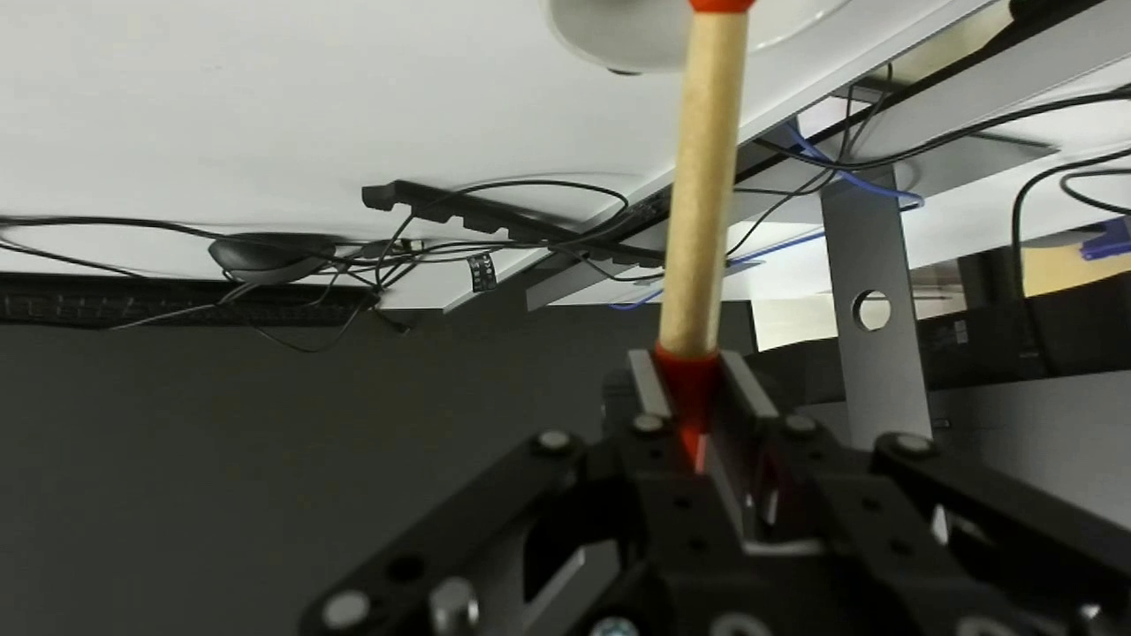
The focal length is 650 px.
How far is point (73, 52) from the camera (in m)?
0.307
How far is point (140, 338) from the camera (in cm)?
88.7
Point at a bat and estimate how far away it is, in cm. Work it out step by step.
Location: (706, 194)
Edges: (668, 229), (725, 235)
Apparent size = √((725 - 668)² + (235 - 229)²) = 57 px
True size ≈ 1.3 cm
Distance = focal length · true size / apparent size = 650 · 1.3 / 57 = 14.8 cm
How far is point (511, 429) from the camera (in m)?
1.143
